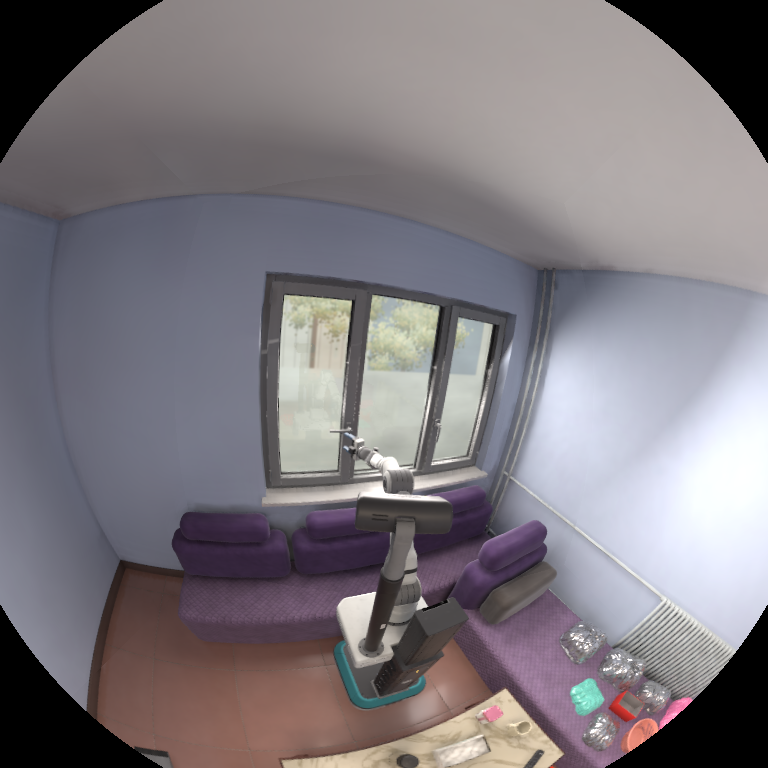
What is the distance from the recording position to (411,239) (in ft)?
4.290

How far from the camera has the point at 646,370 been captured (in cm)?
97.4

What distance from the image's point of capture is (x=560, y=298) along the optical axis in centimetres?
153.6

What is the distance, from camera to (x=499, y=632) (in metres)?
1.000

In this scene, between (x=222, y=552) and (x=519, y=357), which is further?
(x=519, y=357)

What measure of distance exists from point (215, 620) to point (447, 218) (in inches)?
100.96

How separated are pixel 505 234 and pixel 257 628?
104.51 inches

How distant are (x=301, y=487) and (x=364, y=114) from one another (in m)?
1.850

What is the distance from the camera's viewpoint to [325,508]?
1.584m

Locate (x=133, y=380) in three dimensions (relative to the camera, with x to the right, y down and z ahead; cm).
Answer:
(-131.2, -1.8, 96.0)

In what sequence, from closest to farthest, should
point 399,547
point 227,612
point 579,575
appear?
point 399,547
point 227,612
point 579,575

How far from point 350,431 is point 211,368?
0.841 metres

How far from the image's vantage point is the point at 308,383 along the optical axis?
10.162 feet

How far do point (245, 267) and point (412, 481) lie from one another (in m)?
1.171

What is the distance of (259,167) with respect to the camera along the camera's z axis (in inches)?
28.16

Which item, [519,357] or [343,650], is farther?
[519,357]

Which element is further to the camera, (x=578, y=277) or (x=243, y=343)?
(x=578, y=277)

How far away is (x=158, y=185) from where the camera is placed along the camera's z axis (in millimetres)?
642

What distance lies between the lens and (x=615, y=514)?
41.42 inches

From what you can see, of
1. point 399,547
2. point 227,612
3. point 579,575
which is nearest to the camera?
point 399,547

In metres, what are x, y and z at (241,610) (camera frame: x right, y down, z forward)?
(-0.825, 1.312, 0.989)

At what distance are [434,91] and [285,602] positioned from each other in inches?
88.32

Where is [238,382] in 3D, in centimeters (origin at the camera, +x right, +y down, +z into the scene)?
(-72.6, -0.7, 119.7)
